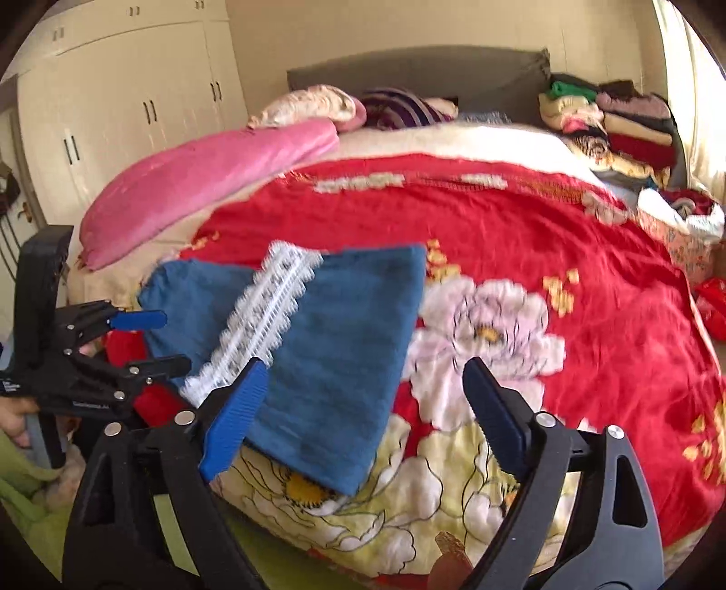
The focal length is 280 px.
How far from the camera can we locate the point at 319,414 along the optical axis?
0.186m

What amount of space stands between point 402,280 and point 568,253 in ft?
0.713

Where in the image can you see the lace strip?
(268, 309)

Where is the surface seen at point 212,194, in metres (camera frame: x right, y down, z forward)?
(-0.456, -0.293, 0.729)

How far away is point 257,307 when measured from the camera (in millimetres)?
256

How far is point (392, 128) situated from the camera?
4.382 feet

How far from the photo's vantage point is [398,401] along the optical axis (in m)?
0.193

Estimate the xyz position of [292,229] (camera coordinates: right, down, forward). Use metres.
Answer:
(-0.110, -0.096, 0.426)

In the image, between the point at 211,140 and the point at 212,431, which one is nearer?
the point at 212,431

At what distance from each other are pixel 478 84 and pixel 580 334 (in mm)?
2008

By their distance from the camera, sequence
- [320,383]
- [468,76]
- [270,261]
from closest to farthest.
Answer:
1. [320,383]
2. [270,261]
3. [468,76]

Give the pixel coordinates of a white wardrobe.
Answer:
(136, 91)

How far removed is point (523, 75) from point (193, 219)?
210.9cm

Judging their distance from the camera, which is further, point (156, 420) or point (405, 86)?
point (405, 86)

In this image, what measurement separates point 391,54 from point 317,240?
2.070 meters

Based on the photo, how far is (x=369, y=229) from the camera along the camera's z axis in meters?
0.391

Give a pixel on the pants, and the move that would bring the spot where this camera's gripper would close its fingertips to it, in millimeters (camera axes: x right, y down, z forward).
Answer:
(345, 345), offset (-15, 8, 94)

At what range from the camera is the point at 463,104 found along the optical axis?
1.558m

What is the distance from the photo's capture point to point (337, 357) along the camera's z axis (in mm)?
218

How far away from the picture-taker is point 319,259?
291 millimetres
